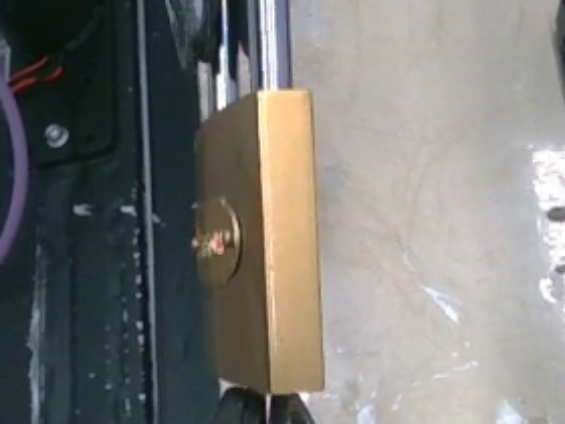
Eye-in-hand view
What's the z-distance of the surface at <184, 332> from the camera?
42.2 cm.
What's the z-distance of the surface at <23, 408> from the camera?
41.9 cm.
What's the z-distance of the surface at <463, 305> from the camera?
38.9 cm.
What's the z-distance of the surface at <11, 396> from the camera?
42.3 cm.
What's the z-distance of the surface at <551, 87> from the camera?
42.4 cm.
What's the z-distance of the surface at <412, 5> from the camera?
46.6 cm.
